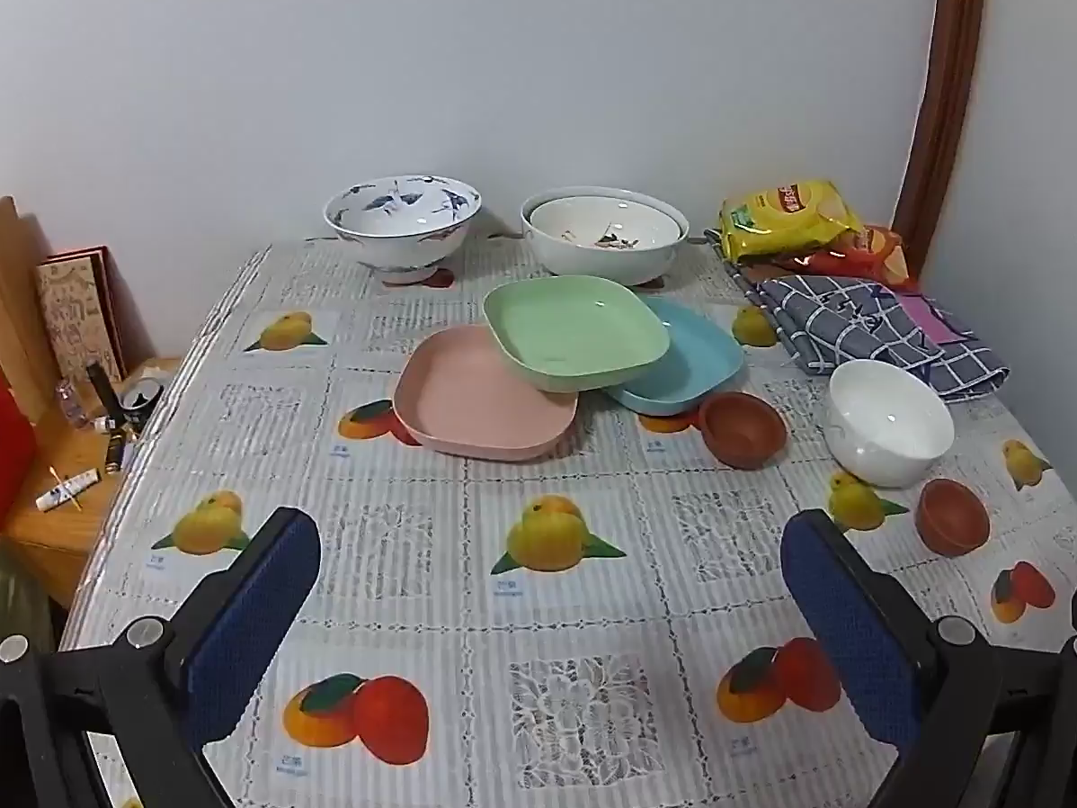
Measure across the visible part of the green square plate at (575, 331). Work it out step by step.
Actual size ~ 13.9 cm
Edges: (498, 343), (661, 320)
Size in the image = sqrt((661 - 498)**2 + (343 - 320)**2) = 165 px
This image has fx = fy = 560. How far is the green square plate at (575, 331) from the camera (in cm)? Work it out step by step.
Distance from the camera = focal length * actual size / size in the image = 560 * 13.9 / 165 = 47.2 cm
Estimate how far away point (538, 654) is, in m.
0.283
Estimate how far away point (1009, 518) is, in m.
0.356
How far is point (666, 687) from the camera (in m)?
0.268
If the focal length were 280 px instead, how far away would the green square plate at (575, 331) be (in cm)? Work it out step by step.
Distance from the camera = focal length * actual size / size in the image = 280 * 13.9 / 165 = 23.6 cm
